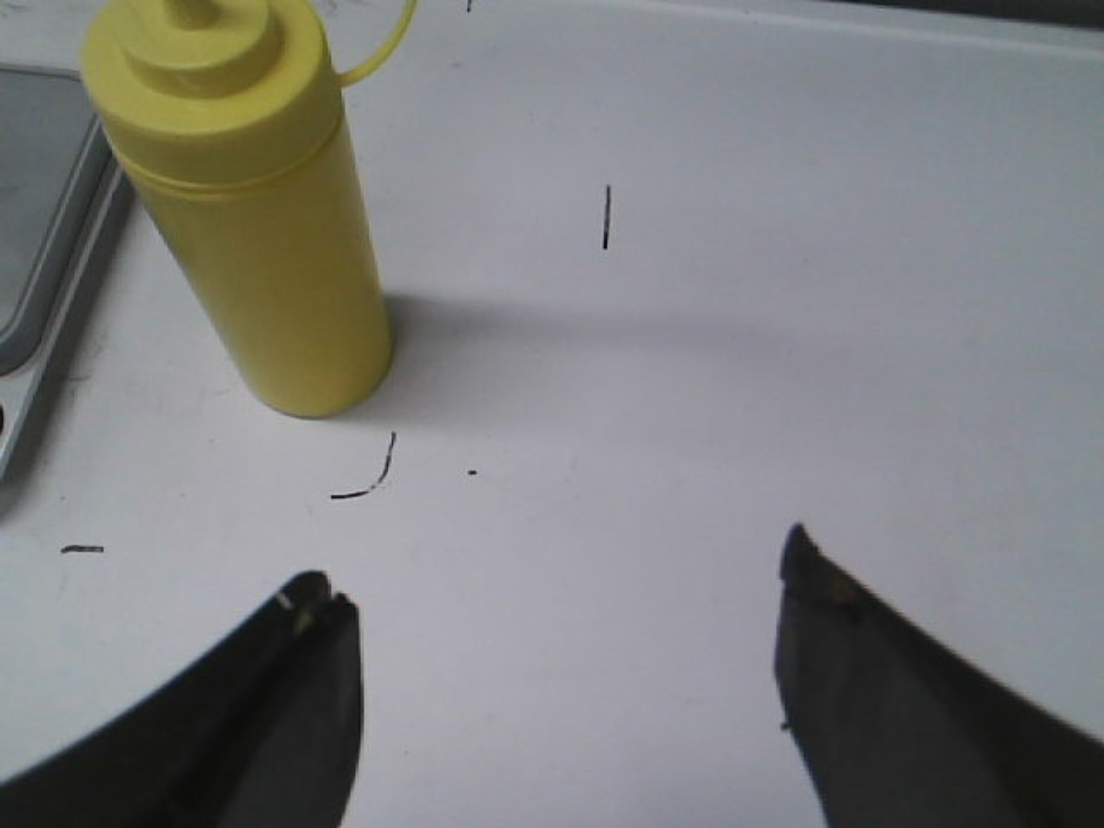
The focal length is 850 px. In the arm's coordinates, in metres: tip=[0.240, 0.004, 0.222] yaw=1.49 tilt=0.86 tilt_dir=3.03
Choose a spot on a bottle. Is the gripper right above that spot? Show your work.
Bottle: pixel (216, 94)
Spot straight below the gripper: (544, 773)
Gap right in the picture ≈ -0.082 m
Gap up in the picture ≈ 0.139 m
Picture right, in the arm's axes = (cos(yaw), sin(yaw)) = (cos(1.49), sin(1.49)) = (0.081, 0.997)
Picture up, in the arm's axes = (-sin(yaw), cos(yaw)) = (-0.997, 0.081)
Move = gap right · picture right + gap up · picture up = -0.082 · (0.081, 0.997) + 0.139 · (-0.997, 0.081) = (-0.145, -0.070) m
New position = tip + move = (0.240, 0.004) + (-0.145, -0.070) = (0.095, -0.066) m
Length of the move = √((-0.145)² + (-0.070)²) = 0.161 m
Lined up (within 0.02 m)? 0.161 ≥ 0.02, so no
